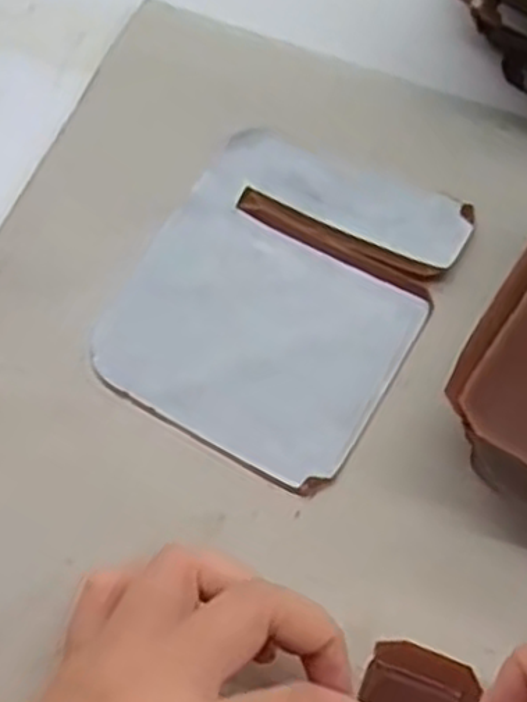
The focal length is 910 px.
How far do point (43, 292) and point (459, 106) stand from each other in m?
0.186

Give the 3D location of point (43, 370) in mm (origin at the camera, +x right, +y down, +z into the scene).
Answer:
(-82, 8, 353)

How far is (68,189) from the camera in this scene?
38.2 cm

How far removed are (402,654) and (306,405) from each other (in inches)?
3.78

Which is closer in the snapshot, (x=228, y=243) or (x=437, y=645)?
(x=437, y=645)

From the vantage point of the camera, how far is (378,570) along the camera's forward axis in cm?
31.2

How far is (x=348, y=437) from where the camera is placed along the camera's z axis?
332mm

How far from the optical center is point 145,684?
0.824 ft

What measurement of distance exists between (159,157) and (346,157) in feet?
0.249

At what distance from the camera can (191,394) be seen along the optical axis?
346 mm

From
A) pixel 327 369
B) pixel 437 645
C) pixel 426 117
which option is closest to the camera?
pixel 437 645

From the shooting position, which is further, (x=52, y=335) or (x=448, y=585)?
(x=52, y=335)

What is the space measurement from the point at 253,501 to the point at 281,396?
0.135 feet

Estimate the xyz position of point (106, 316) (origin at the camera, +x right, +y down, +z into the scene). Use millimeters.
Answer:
(-59, -13, 357)

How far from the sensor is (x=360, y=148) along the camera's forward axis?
14.96 inches

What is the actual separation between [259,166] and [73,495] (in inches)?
5.91

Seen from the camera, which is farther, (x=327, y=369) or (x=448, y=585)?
(x=327, y=369)

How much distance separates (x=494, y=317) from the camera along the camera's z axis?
315 millimetres

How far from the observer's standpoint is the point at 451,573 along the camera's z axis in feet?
1.016

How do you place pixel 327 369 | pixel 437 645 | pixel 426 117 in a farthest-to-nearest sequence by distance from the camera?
pixel 426 117 → pixel 327 369 → pixel 437 645

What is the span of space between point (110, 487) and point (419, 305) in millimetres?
134

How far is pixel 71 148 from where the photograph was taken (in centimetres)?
39.2

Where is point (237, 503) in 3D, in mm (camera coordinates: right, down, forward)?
(-9, 55, 324)
